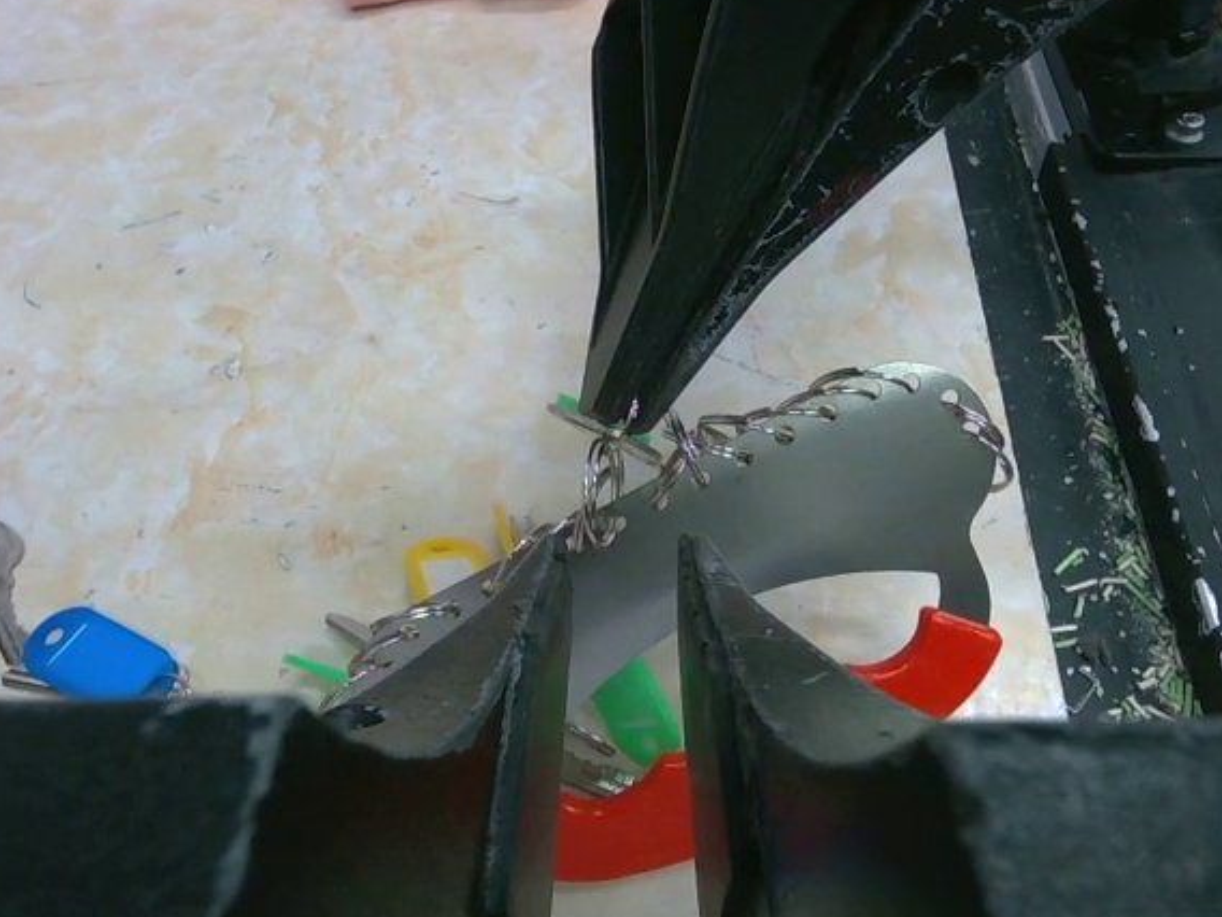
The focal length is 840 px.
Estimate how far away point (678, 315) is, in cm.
14.2
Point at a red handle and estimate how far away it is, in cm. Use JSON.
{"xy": [635, 831], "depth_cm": 18.6}
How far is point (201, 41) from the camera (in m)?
0.436
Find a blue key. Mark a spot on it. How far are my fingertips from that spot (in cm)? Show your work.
Where the fingertips would meet: pixel (625, 559), depth ~ 14.9 cm
Blue key: pixel (80, 653), depth ~ 23.2 cm
Ahead = object depth - fingertip depth = 23.2 - 14.9 = 8.3 cm
Right of the fingertips ~ -15.1 cm
Down from the fingertips ~ 3.7 cm
Straight-line distance = sqrt(ahead**2 + right**2 + down**2) = sqrt(8.3**2 + (-15.1)**2 + 3.7**2) = 17.6 cm
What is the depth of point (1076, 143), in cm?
34.6
